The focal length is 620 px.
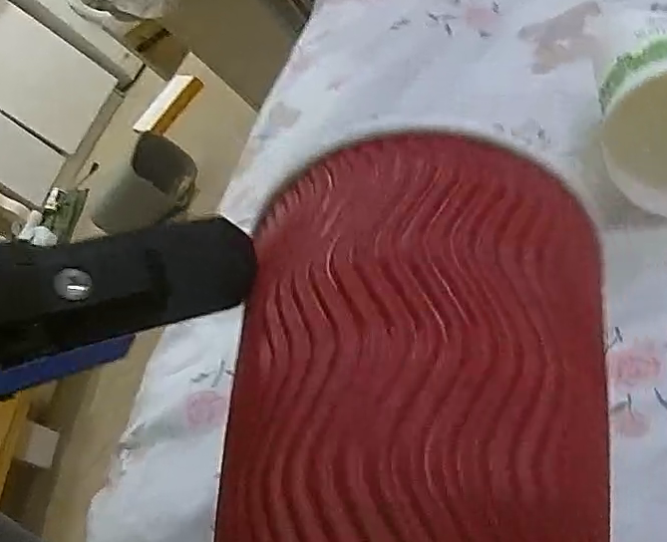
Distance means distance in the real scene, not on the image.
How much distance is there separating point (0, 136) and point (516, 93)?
2.407 meters

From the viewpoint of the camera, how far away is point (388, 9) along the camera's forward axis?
442 mm

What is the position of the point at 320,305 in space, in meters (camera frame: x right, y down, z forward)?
(-0.002, 0.005, 0.098)

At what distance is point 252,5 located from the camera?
841mm

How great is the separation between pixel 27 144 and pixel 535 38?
95.48 inches

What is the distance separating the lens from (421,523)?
75mm

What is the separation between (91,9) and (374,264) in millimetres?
2916

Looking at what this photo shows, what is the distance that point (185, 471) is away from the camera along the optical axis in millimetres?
271

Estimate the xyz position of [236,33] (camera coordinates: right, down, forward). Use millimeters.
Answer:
(-157, -382, 917)

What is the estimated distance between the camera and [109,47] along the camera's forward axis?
101.29 inches

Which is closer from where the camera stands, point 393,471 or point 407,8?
point 393,471

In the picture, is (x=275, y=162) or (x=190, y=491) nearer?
(x=190, y=491)

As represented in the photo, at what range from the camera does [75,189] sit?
234.4cm

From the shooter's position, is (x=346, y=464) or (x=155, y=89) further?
(x=155, y=89)

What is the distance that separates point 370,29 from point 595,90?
195 mm

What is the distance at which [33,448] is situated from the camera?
53.60 inches

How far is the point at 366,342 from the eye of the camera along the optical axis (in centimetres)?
9.0

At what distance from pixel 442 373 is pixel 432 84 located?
31.1 centimetres

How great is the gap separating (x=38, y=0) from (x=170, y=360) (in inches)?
103.79

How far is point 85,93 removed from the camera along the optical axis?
2.525 m

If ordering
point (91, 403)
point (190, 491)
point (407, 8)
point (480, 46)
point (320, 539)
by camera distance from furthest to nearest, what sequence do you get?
point (91, 403) > point (407, 8) > point (480, 46) > point (190, 491) > point (320, 539)

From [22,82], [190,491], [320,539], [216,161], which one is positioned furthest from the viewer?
[22,82]

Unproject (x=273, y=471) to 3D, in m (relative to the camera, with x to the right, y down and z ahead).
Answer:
(-0.009, 0.029, 0.086)
